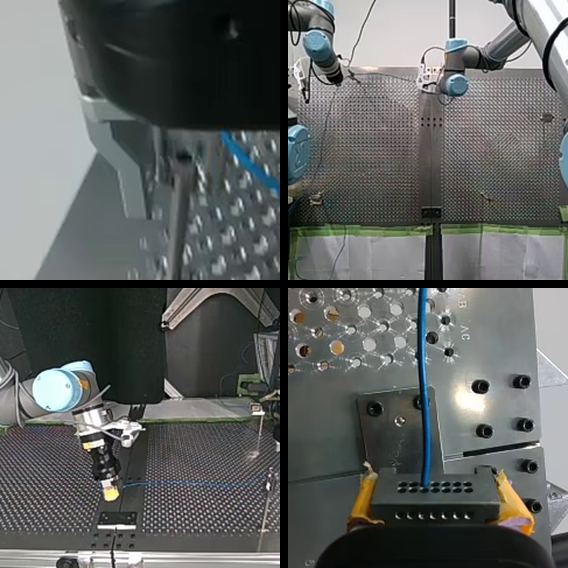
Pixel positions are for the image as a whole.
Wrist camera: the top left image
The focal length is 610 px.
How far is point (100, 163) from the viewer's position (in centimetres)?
37.8

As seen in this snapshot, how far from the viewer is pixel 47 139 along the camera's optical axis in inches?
16.04

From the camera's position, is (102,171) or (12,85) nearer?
(102,171)

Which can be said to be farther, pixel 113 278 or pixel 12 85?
pixel 12 85

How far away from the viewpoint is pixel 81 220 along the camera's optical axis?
353 millimetres

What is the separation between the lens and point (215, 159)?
1.238ft

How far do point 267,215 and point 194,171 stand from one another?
13.9cm

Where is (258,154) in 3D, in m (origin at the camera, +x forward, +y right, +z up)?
(0.380, 0.075, -0.009)

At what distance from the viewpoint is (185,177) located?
234 millimetres

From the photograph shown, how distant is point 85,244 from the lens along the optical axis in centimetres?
34.5

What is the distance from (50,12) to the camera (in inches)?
19.14

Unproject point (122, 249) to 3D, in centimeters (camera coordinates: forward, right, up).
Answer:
(34.2, -1.0, -6.1)

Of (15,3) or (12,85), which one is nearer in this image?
(12,85)

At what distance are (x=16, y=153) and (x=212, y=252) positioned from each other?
14.5 centimetres

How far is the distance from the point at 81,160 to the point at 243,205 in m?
0.109

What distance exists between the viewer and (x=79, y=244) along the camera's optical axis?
13.58 inches

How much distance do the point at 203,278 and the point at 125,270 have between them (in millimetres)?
43
